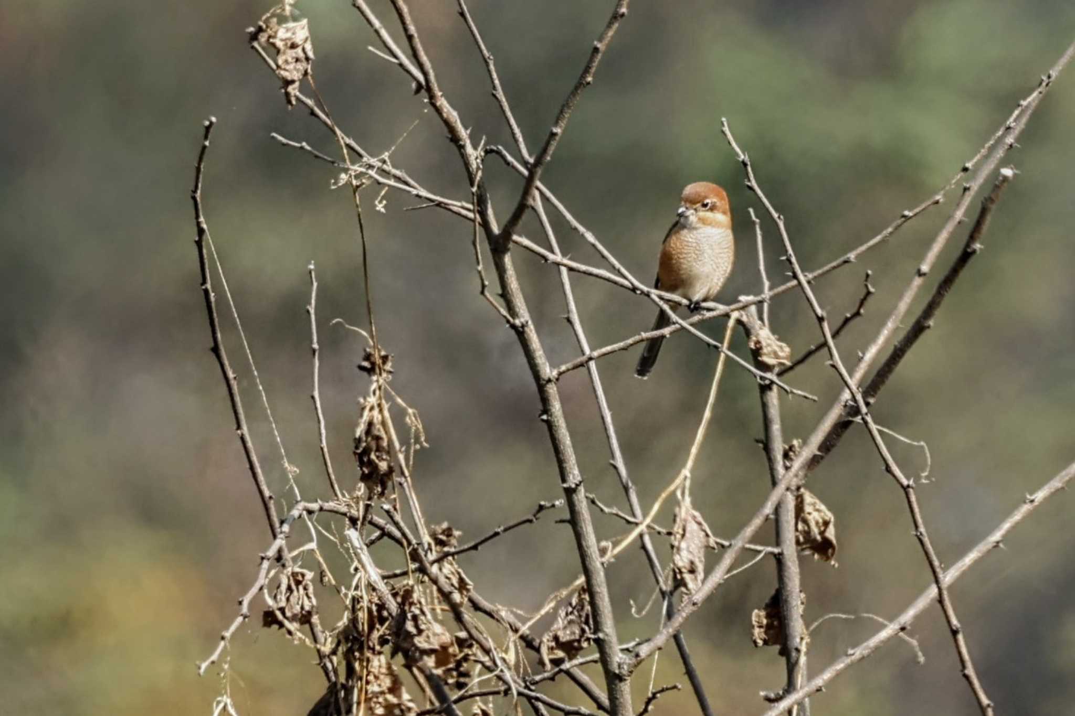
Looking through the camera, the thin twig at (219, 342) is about 5.3 ft away.
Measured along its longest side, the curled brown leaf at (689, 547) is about 0.3 ft.
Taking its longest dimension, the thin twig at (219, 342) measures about 1.3 ft.
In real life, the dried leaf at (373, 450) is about 0.3 ft long.
